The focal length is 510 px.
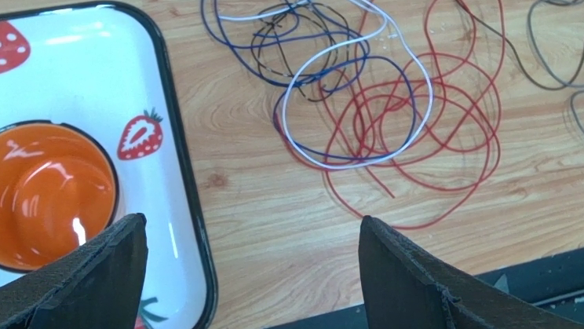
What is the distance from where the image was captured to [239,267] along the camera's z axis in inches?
15.06

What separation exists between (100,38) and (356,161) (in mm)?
224

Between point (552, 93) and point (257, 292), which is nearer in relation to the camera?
point (257, 292)

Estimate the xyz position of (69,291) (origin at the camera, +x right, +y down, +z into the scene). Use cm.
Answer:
(-3.9, 2.2, 8.5)

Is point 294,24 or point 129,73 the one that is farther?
point 294,24

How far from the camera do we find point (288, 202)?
400 mm

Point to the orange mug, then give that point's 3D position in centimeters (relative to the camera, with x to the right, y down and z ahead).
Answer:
(34, 195), at (-17.9, 2.1, 34.1)

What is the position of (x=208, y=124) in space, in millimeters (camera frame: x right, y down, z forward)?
(-66, -31, 397)

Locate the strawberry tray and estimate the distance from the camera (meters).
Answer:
(88, 56), 0.379 meters

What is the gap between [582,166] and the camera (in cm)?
46.7

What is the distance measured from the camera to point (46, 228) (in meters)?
0.345

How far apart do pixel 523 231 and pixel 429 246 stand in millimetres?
87

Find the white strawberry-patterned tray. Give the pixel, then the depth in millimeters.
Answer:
[184, 173], 375 millimeters

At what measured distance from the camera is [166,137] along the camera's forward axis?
382 mm

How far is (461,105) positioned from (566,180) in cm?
11.4

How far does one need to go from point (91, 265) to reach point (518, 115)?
439mm

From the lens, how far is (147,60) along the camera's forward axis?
38.6 centimetres

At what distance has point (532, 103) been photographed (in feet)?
1.535

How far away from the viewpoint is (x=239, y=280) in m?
0.381

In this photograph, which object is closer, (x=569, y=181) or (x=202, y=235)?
(x=202, y=235)
